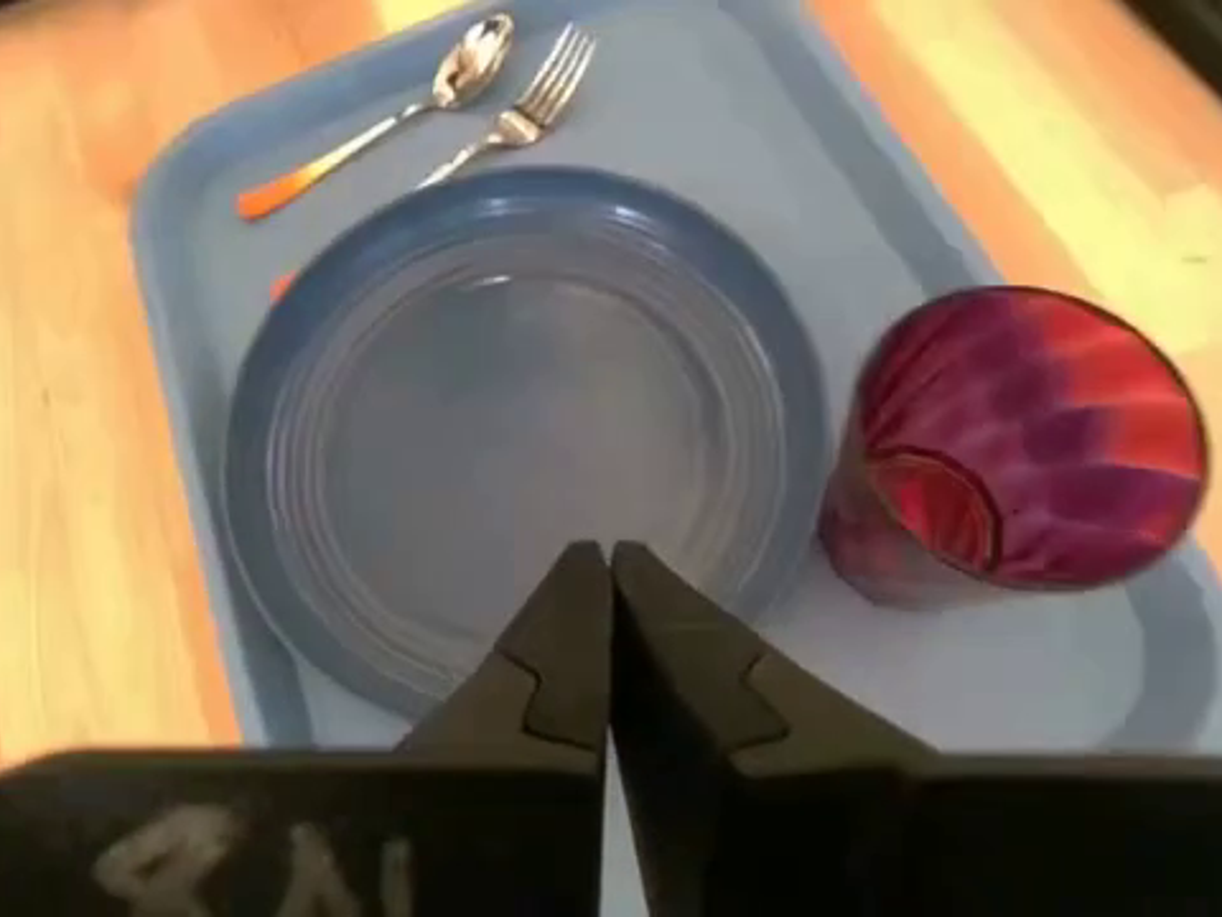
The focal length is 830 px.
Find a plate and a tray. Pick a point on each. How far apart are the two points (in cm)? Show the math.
Plate: at (528, 380), depth ≈ 36.8 cm
Tray: at (726, 113), depth ≈ 41.2 cm
Offset in the image plane ≈ 17.0 cm
Depth offset = 41.2 - 36.8 = 4.4 cm
Straight-line distance = √(offset in the image plane² + depth offset²) = √(17.0² + 4.4²) = 17.6 cm
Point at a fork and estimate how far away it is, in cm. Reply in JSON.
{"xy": [523, 126], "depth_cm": 42.6}
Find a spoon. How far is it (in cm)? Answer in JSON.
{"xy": [467, 72], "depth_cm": 42.6}
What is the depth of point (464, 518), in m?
0.347
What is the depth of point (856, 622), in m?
0.317
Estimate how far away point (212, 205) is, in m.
0.441
